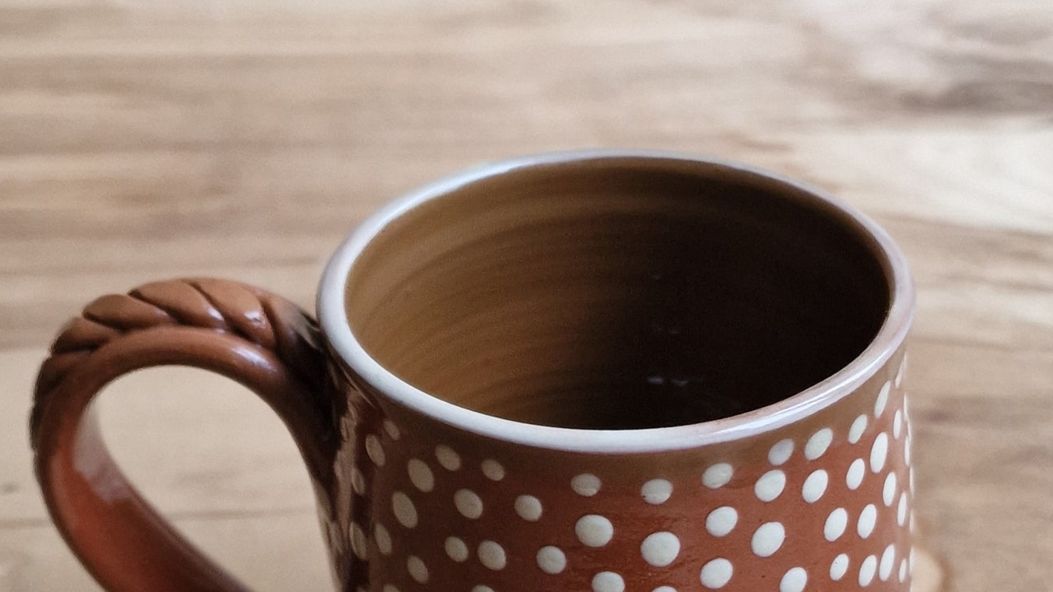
### If I'm looking through this camera, how far away is pixel x=996, y=526? (Unit: cm)
40.7 cm

### For my depth test, please say which of the mug handle at x=151, y=540 and the white glazed rim at x=648, y=434 is the farther object.
the mug handle

### Find the depth of pixel x=250, y=543. (Unit: cm)
41.4 cm

### So is pixel x=640, y=249 further from the camera than 14 cm, would you say?
yes

### What is the depth value of pixel x=870, y=433? (Unit: cm)
27.1 cm

